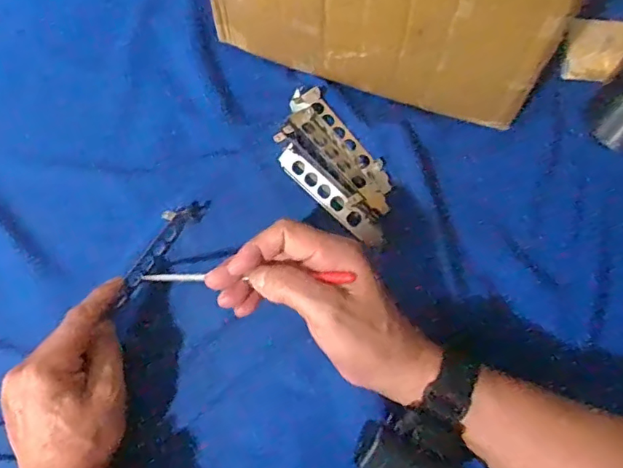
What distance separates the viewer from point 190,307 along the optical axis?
416 millimetres

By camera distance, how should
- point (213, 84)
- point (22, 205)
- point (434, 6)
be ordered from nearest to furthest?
1. point (434, 6)
2. point (22, 205)
3. point (213, 84)

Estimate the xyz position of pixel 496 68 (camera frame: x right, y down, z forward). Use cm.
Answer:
(14.4, -12.9, 41.5)

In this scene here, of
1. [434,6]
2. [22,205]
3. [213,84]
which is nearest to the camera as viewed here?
[434,6]

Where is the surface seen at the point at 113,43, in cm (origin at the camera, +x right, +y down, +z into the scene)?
(-20.0, -19.2, 52.1)

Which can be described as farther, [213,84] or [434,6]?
[213,84]

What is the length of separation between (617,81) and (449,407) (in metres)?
0.330

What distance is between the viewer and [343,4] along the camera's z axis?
0.394 metres

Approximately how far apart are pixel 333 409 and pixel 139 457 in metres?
0.140

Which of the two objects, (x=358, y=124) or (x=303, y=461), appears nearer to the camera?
(x=303, y=461)

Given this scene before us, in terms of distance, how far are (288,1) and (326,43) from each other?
0.054m

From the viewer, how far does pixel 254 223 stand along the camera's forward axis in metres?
0.445

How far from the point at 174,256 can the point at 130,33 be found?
249mm

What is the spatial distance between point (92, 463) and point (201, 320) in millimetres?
122

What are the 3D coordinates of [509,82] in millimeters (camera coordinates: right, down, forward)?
(157, -120, 422)

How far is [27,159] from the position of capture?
47.4 cm

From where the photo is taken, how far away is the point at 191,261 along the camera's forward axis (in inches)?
17.03

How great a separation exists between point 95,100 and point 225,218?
0.607 feet

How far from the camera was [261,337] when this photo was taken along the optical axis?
0.407m

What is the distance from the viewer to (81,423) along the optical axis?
0.332 meters

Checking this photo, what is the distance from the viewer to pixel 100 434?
338mm

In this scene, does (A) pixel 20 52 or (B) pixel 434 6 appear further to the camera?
(A) pixel 20 52

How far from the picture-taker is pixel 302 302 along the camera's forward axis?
32.1 centimetres
